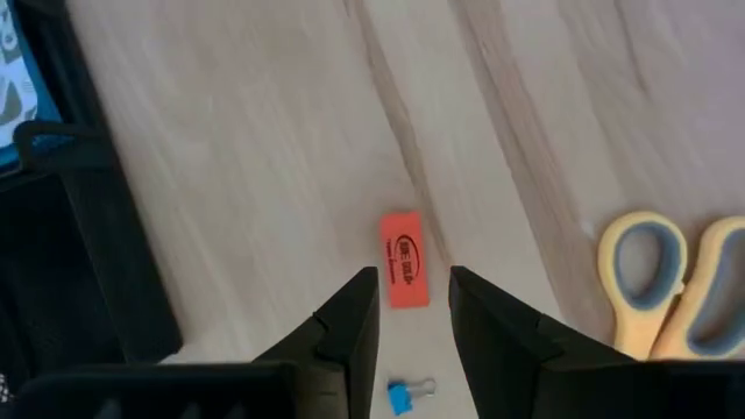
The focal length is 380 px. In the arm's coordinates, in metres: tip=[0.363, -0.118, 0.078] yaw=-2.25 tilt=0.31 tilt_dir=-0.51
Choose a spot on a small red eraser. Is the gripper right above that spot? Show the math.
Small red eraser: at (405, 276)
Where the gripper would land: (405, 244)
Error right in the image ≈ 0.001 m
Error up in the image ≈ -0.016 m
Image right, in the arm's axes = (cos(yaw), sin(yaw)) = (cos(-2.25), sin(-2.25)) = (-0.628, -0.778)
Image up, in the arm's axes = (-sin(yaw), cos(yaw)) = (0.778, -0.628)
Move = error right · image right + error up · image up = 0.001 · (-0.628, -0.778) + (-0.016) · (0.778, -0.628) = (-0.013, 0.009) m
New position = tip + move = (0.363, -0.118) + (-0.013, 0.009) = (0.350, -0.109) m
Length of the move = √((-0.013)² + 0.009²) = 0.016 m
Lined up (within 0.02 m)? 0.016 < 0.02, so yes
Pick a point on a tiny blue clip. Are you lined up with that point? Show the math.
Tiny blue clip: at (405, 395)
Where the gripper would land: (405, 244)
Error right in the image ≈ 0.001 m
Error up in the image ≈ -0.080 m
Image right, in the arm's axes = (cos(yaw), sin(yaw)) = (cos(-2.25), sin(-2.25)) = (-0.628, -0.778)
Image up, in the arm's axes = (-sin(yaw), cos(yaw)) = (0.778, -0.628)
Move = error right · image right + error up · image up = 0.001 · (-0.628, -0.778) + (-0.080) · (0.778, -0.628) = (-0.063, 0.049) m
New position = tip + move = (0.363, -0.118) + (-0.063, 0.049) = (0.300, -0.069) m
Length of the move = √((-0.063)² + 0.049²) = 0.080 m
Lined up (within 0.02 m)? 0.080 ≥ 0.02, so no
